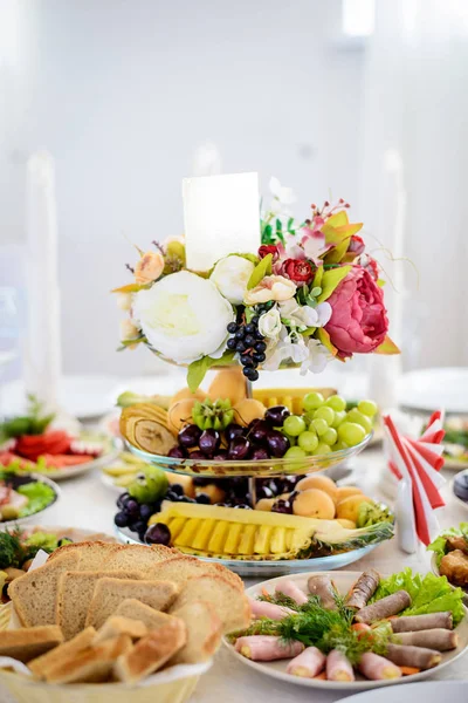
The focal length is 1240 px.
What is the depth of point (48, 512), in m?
1.667
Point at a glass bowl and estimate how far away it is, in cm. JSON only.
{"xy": [250, 465], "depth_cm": 139.6}
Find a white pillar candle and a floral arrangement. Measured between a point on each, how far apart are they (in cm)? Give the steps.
White pillar candle: pixel (42, 282), depth ~ 200.1 cm
Floral arrangement: pixel (263, 298), depth ~ 133.0 cm
Offset across the image ~ 34.6 cm
Depth offset = 200.1 - 133.0 = 67.1 cm
Total distance = sqrt(offset across the image**2 + depth offset**2) = sqrt(34.6**2 + 67.1**2) = 75.5 cm
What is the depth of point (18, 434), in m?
1.944
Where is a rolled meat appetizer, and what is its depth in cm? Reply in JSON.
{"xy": [267, 648], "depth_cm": 117.7}
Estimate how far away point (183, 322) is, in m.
1.365
